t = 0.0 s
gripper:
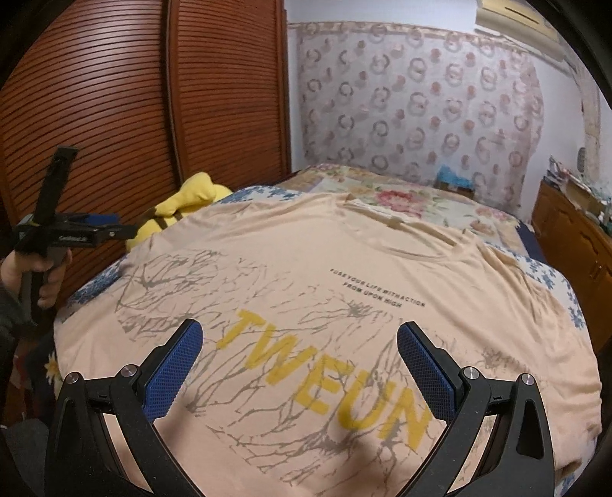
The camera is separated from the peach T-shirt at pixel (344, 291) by 22.8 cm.
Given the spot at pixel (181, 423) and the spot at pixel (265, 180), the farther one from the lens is the spot at pixel (265, 180).
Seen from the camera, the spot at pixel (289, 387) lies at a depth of 14.8 cm.
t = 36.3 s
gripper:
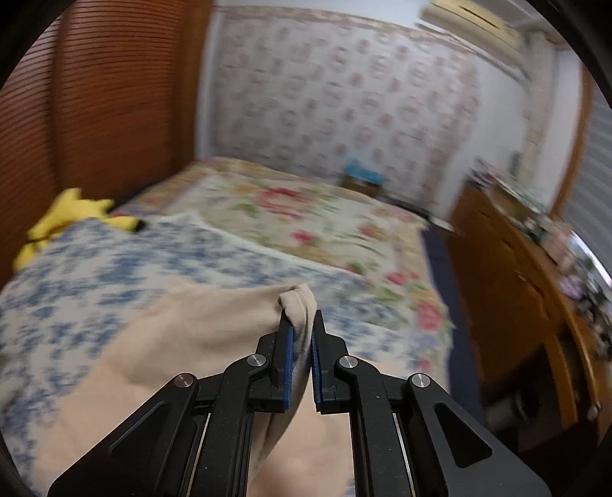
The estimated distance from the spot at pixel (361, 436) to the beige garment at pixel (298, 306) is 7.2 cm.
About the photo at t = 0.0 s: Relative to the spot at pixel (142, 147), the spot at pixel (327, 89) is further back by 114.1 cm.
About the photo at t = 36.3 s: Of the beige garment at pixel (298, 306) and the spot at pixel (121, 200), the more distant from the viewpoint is the spot at pixel (121, 200).
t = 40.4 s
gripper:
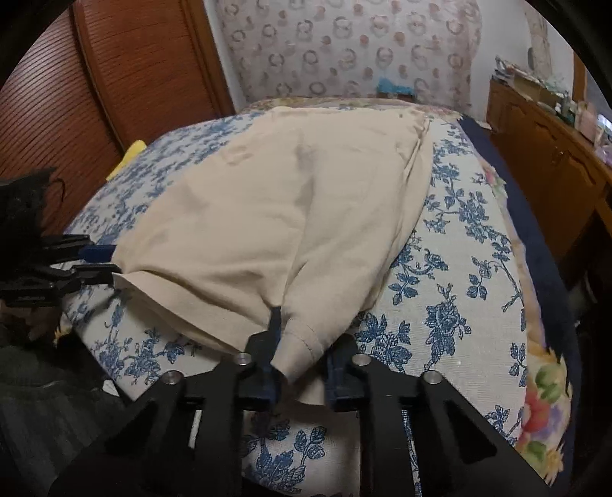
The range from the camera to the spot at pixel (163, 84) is 80.1 cm.
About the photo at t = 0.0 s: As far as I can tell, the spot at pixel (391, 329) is 18.6 cm from the camera.
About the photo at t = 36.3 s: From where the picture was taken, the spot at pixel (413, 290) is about 75.7 cm away.
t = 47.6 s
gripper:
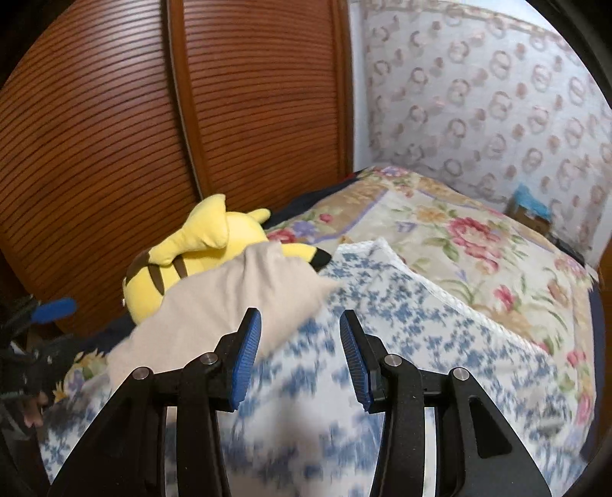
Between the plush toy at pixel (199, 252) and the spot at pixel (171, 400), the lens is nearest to the spot at pixel (171, 400).
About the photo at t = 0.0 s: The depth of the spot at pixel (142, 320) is 19.2 cm.
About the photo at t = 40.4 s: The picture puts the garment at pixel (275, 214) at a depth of 16.7 cm.
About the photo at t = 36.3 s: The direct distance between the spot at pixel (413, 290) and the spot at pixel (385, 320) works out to 24.3 cm.
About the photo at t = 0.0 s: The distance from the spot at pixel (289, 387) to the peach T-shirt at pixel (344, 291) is 11.1 cm.
